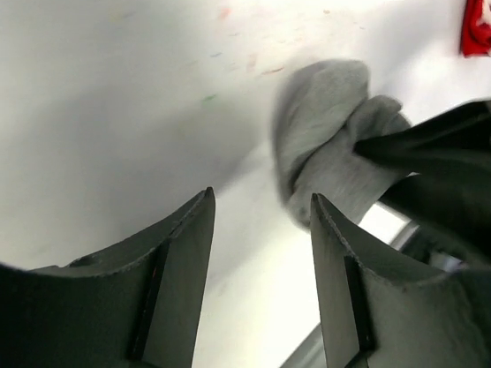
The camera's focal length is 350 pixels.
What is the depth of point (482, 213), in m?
0.170
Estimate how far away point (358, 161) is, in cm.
20.5
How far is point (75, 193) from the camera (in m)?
0.128
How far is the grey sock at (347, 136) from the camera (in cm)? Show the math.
Physical size ≈ 8.9 cm
Edges: (288, 198), (387, 97)
Size in pixels = √((387 - 288)² + (198 - 97)²) = 141 px
Depth = focal length · physical size / size in pixels = 350 · 8.9 / 141 = 22.1 cm
